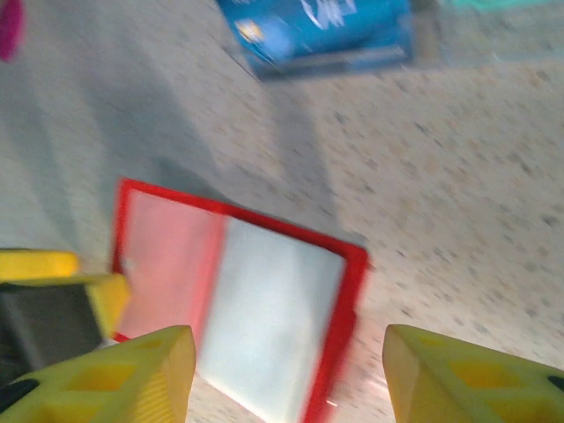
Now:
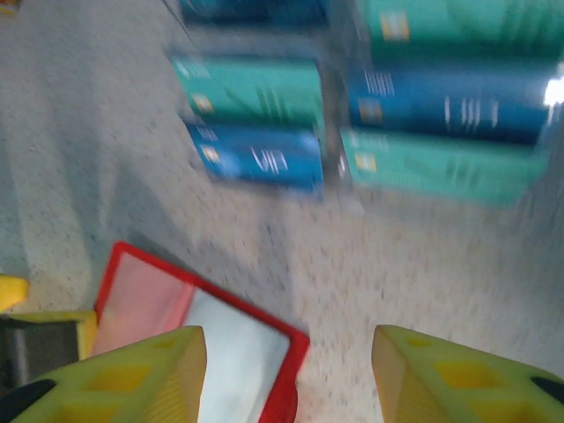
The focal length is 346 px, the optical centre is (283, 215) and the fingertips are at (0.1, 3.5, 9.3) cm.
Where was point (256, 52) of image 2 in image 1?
out of view
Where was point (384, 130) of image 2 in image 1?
out of view
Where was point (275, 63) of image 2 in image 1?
out of view
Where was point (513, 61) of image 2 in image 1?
out of view
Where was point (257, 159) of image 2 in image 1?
[311, 14]
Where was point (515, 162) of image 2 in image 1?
out of view
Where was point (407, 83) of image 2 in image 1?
out of view
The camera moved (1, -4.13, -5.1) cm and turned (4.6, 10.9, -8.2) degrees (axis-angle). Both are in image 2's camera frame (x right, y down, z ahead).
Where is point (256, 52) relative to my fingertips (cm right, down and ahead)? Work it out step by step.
Same point in image 1: out of view, so can't triangulate
Depth by eye ≈ 17.7 cm
Right of the camera = (x - centre x) × depth / focal length = (256 - 283) × 17.7 / 346 = -1.4 cm
Down from the camera = (y - centre y) × depth / focal length = (52 - 215) × 17.7 / 346 = -8.3 cm
Offset = (right, down, depth) - fingertips = (-1.4, -8.3, 17.7) - (0.1, 3.5, 9.3) = (-1.5, -11.8, 8.4) cm
Between the fingers? no
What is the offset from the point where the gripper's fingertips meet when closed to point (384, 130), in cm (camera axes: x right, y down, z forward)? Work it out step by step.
Same point in image 1: out of view, so can't triangulate
Depth by eye ≈ 16.6 cm
Right of the camera = (x - centre x) × depth / focal length = (384 - 283) × 16.6 / 346 = 4.8 cm
Down from the camera = (y - centre y) × depth / focal length = (130 - 215) × 16.6 / 346 = -4.1 cm
Offset = (right, down, depth) - fingertips = (4.8, -4.1, 16.6) - (0.1, 3.5, 9.3) = (4.7, -7.6, 7.3) cm
Between the fingers? no
